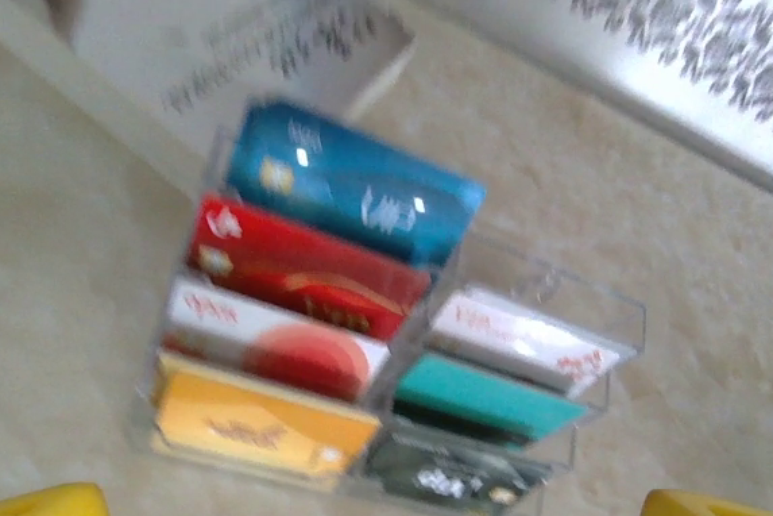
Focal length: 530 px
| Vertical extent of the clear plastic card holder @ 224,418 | 0.05 metres |
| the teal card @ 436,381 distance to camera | 0.23 metres |
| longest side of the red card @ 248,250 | 0.09 metres |
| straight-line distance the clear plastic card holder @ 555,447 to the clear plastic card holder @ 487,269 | 0.12 metres |
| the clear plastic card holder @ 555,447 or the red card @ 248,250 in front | the red card |
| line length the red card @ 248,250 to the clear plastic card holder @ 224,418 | 0.07 metres |
